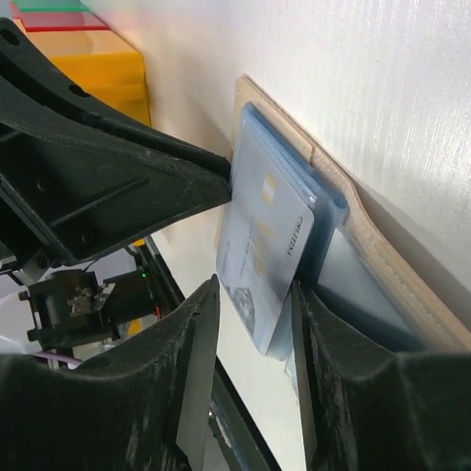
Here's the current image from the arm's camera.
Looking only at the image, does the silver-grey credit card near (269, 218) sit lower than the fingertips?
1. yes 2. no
2
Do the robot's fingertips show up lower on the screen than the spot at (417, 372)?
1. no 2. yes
1
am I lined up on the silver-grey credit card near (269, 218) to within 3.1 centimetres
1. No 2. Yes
2
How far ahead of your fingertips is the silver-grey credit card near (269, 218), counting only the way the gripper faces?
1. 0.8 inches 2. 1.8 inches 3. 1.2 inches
1
